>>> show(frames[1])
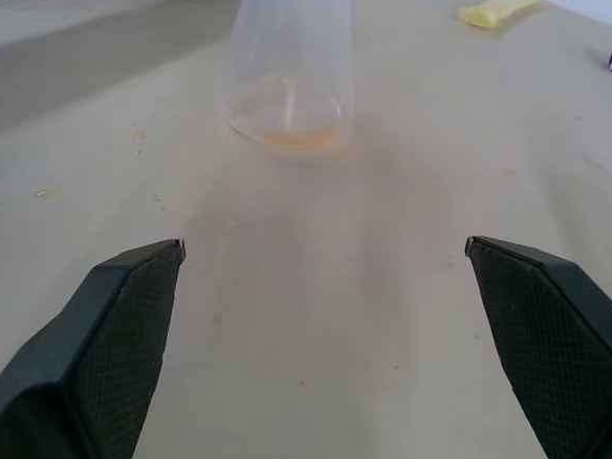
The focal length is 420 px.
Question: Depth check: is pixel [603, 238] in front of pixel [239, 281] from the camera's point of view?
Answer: no

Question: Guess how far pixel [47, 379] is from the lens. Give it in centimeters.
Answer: 5.5cm or so.

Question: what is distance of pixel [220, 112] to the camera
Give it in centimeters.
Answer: 25.9cm or so.

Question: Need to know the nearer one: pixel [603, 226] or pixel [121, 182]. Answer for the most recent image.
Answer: Pixel [121, 182] is closer to the camera.

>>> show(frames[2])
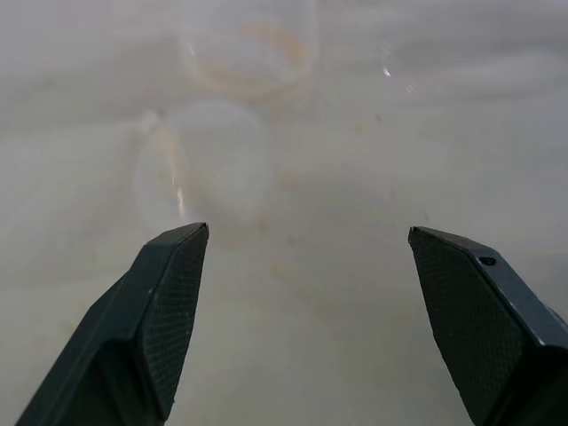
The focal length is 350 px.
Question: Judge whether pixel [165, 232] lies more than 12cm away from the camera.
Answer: no

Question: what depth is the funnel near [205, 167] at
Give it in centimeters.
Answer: Roughly 17.9cm.

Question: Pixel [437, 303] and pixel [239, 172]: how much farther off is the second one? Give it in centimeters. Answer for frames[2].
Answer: Pixel [239, 172] sits 9.2cm further back.

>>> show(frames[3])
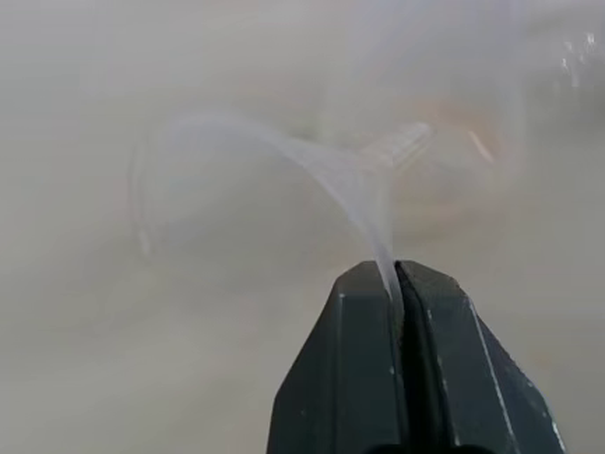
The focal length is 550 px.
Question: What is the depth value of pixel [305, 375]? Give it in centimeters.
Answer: Looks like 6.7cm.

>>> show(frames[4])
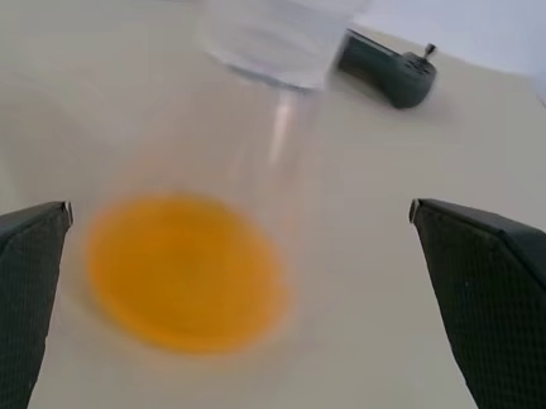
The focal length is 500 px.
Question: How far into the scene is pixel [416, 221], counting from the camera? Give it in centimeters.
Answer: The depth is 10.5cm.

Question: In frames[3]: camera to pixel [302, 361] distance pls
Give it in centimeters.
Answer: Estimated at 7.0cm.

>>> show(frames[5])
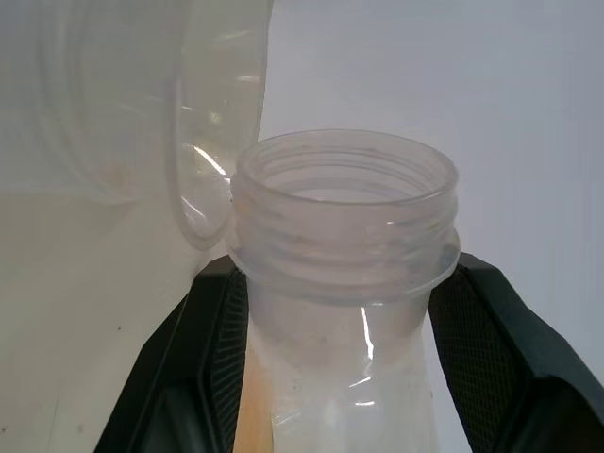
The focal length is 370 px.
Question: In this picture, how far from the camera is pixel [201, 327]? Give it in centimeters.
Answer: It's roughly 6.4cm from the lens.

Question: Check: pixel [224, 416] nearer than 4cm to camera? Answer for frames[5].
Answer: no

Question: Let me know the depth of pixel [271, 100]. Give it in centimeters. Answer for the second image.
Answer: Its depth is about 21.1cm.

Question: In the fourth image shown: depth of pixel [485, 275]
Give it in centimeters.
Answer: It's about 8.0cm away.

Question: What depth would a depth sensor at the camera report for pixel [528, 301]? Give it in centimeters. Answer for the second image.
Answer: 6.3cm, roughly.

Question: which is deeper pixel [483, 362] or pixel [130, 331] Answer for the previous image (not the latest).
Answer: The farther one is pixel [130, 331].

